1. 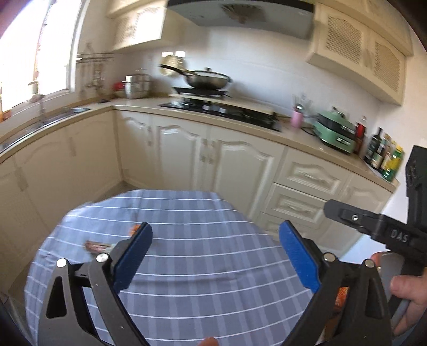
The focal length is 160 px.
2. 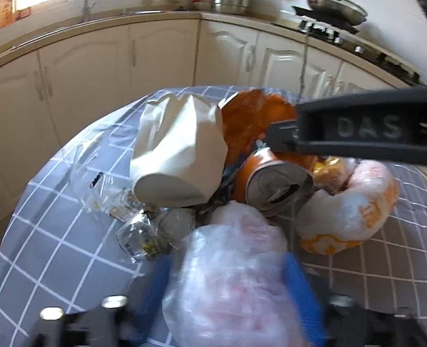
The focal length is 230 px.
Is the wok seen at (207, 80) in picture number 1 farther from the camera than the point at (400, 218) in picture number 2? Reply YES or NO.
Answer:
YES.
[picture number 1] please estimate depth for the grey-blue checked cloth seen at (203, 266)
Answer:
256 mm.
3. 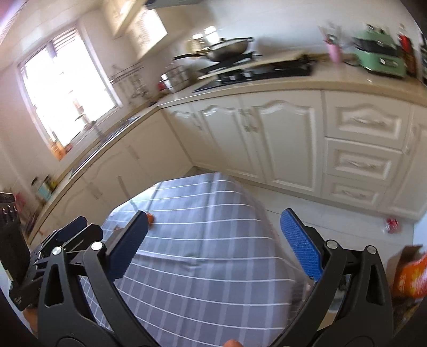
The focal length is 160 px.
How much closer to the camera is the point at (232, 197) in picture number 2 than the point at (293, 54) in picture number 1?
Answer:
731 mm.
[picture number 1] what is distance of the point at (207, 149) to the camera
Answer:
911 mm.
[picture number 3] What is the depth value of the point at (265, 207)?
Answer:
1095 mm.
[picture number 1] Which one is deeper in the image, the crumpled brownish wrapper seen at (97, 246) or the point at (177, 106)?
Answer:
The point at (177, 106).
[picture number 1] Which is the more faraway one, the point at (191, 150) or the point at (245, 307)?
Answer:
The point at (191, 150).
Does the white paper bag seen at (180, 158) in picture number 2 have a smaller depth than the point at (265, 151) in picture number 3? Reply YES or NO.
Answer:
YES.
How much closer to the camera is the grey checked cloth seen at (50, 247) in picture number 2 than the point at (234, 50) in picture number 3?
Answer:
701 mm.
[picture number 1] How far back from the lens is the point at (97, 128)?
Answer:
940 mm.
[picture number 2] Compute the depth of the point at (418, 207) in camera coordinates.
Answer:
209 mm.
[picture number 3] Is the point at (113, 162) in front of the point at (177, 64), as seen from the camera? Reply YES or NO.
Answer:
YES.
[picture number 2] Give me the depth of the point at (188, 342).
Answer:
73 mm.
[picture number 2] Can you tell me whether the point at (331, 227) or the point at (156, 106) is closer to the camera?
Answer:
The point at (331, 227).
